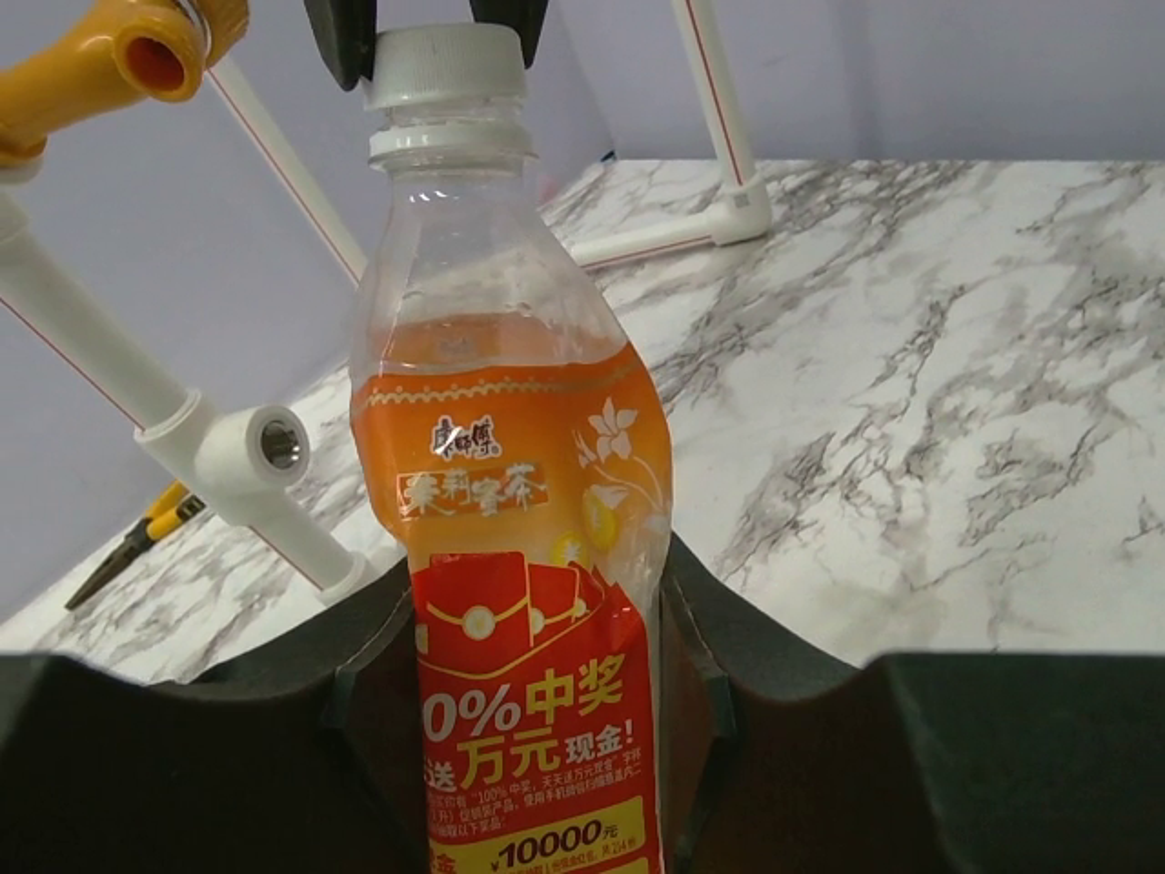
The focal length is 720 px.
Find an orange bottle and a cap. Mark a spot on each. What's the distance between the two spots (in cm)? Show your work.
Orange bottle: pixel (512, 426), depth ≈ 10.5 cm
Cap: pixel (434, 62), depth ≈ 11.5 cm
Offset across the image ≈ 6.1 cm
Depth offset = 11.5 − 10.5 = 1.0 cm
Total distance = √(offset across the image² + depth offset²) = √(6.1² + 1.0²) = 6.2 cm
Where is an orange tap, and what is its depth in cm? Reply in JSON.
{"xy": [135, 50], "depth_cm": 18.5}
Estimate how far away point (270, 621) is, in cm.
46.7
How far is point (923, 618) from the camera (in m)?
0.301
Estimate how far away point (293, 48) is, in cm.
62.4
